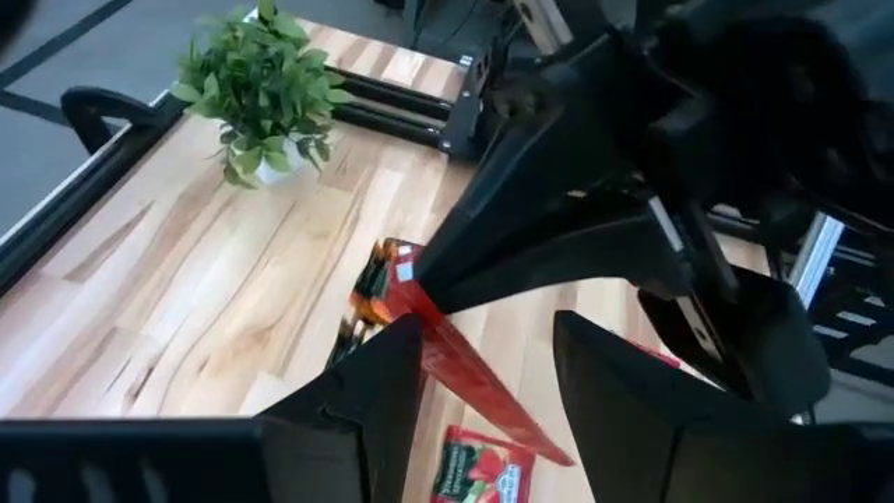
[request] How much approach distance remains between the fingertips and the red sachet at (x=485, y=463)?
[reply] Around 7.3 inches forward.
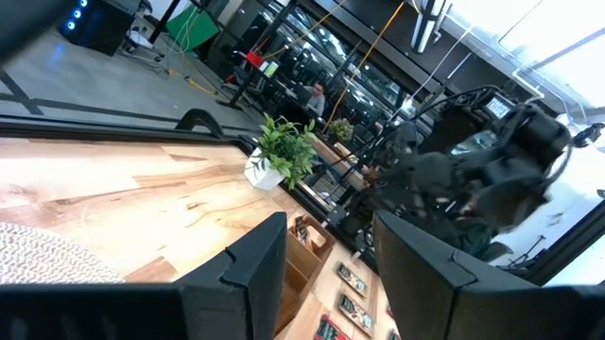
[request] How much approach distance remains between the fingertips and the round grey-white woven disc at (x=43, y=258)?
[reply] Around 4.0 inches forward.
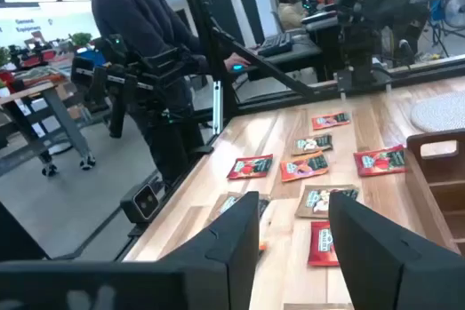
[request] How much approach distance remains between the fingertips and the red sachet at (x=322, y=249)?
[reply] Around 6.2 inches forward.
